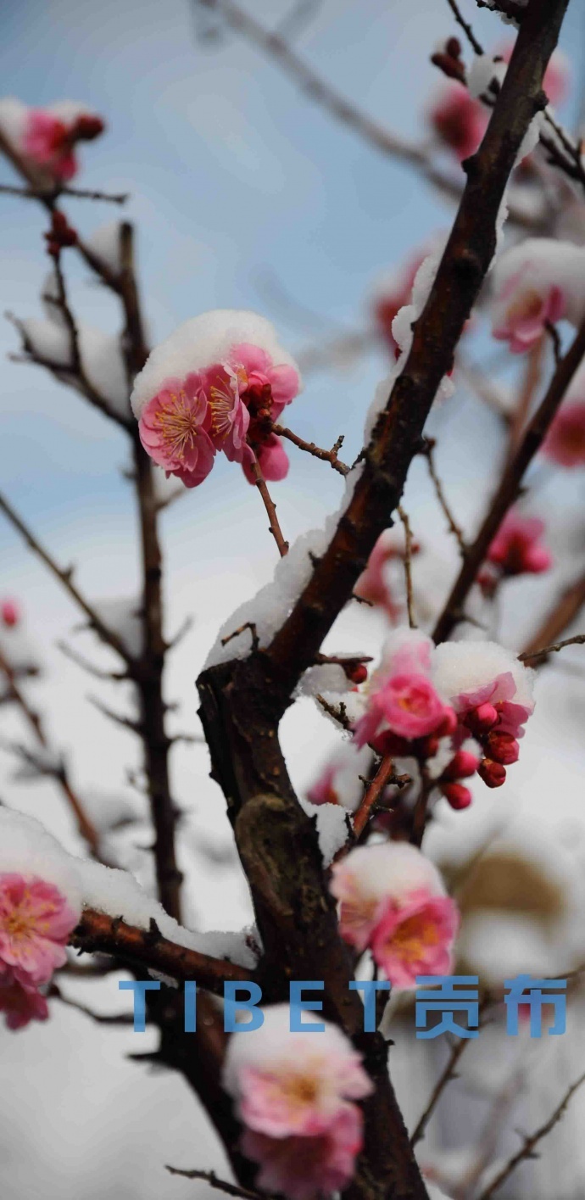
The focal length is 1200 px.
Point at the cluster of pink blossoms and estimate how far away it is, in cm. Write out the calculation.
Position in the image: (448, 708)
Endpoints: (370, 684), (521, 732)
Size in the image = √((521 − 370)² + (732 − 684)²) = 158 px
Real size ≈ 4.2 cm
Depth = focal length × real size / size in the image = 1200 × 4.2 / 158 = 31.9 cm
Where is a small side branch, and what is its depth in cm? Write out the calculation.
Position in the image: (153, 951)
Endpoints: (77, 925), (245, 980)
Size in the image = √((245 − 77)² + (980 − 925)²) = 177 px
Real size ≈ 4.9 cm
Depth = focal length × real size / size in the image = 1200 × 4.9 / 177 = 33.2 cm
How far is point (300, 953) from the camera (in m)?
0.313
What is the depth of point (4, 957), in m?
0.325
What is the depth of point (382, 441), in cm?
31.2
